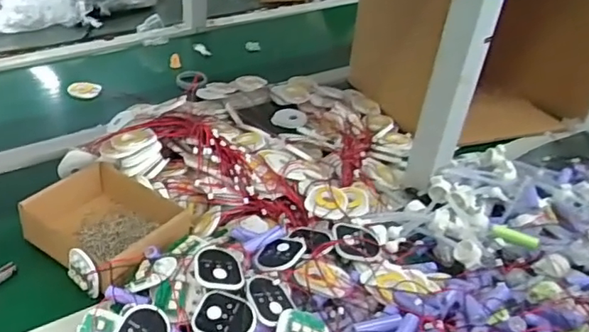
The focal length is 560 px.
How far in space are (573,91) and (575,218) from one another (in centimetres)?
30.4

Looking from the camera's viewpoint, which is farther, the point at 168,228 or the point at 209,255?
the point at 168,228

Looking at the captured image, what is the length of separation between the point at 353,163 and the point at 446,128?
0.120 metres

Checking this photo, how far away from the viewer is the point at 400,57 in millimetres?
909

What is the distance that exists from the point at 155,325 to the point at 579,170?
596 millimetres

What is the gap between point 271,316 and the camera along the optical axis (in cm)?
54.4

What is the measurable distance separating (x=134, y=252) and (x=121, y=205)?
0.464ft

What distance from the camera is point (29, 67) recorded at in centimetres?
101.9

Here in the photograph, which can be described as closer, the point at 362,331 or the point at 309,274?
the point at 362,331

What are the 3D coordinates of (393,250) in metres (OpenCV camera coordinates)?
(0.109, 0.097, 0.671)

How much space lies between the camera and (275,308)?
0.552 metres

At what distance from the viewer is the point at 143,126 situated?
736 mm

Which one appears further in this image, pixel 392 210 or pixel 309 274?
pixel 392 210

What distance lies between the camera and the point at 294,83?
3.328 feet

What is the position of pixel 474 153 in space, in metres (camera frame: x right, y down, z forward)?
(0.245, -0.017, 0.832)

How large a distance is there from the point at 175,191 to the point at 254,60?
1.596 ft

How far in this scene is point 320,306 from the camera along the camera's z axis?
598 millimetres

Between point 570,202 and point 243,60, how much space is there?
62.1 centimetres

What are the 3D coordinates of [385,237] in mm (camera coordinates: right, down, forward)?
(102, 83, 679)

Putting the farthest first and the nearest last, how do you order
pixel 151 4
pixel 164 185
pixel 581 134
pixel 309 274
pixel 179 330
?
pixel 151 4, pixel 581 134, pixel 164 185, pixel 309 274, pixel 179 330

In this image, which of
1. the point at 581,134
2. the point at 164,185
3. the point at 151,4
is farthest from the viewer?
the point at 151,4

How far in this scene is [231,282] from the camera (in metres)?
0.553

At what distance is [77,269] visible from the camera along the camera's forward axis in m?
0.577
